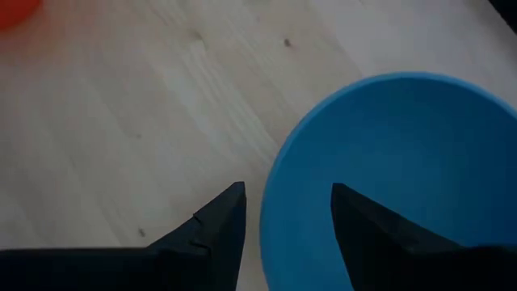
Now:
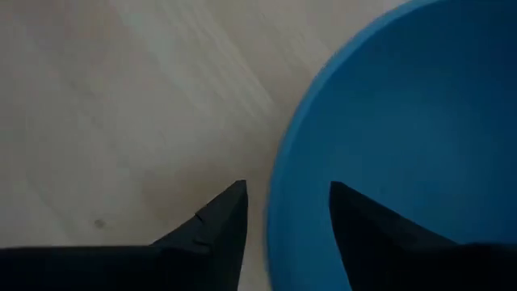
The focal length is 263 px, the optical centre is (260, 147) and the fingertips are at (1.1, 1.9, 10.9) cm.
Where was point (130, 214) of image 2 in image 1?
[164, 227]
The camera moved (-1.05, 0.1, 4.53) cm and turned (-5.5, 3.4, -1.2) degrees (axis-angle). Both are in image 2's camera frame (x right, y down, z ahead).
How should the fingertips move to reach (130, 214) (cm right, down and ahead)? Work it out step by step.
Same point in image 1: (164, 227)
Lens distortion: small
Without the rotation = (164, 227) rotated by (5.5, -3.4, 1.2) degrees = (147, 199)
Disparity in x = 147 - 130 = 17 px
Pixels from centre = 147 - 260 = -113 px
Depth = (focal length × move right - pixels from centre × move ahead) / disparity = (263 × (-1.05) - (-113) × 4.53) / 17 = (-276.15 - (-511.89)) / 17 = 235.74 / 17 = 13.9 cm
Right of the camera = (x - centre x) × depth / focal length = (130 - 260) × 13.9 / 263 = -6.9 cm
Down from the camera = (y - centre y) × depth / focal length = (214 - 147) × 13.9 / 263 = 3.5 cm
Offset = (right, down, depth) - fingertips = (-6.9, 3.5, 13.9) - (1.1, 1.9, 10.9) = (-8.0, 1.6, 3.0) cm
If I closed now, would that point be between the fingertips? no
